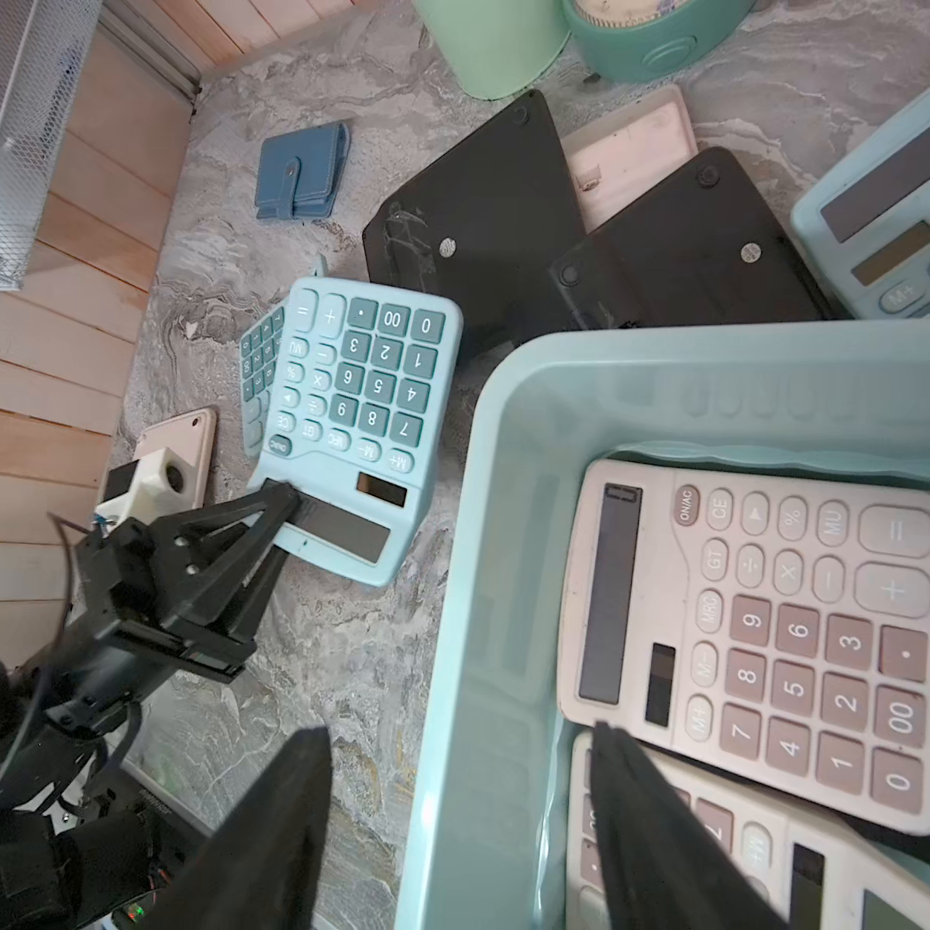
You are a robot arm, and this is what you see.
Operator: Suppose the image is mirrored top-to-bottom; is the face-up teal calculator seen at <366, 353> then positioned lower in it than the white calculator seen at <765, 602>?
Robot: Yes
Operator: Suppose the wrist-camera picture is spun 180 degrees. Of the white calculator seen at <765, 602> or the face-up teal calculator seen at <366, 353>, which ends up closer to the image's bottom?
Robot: The face-up teal calculator
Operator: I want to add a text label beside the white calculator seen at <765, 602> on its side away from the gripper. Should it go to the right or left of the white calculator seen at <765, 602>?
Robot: Right
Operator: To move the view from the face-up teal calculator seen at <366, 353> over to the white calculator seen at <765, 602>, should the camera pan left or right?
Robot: Right
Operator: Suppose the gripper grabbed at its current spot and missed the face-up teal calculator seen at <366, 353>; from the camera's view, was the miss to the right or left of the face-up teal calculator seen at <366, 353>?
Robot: Right
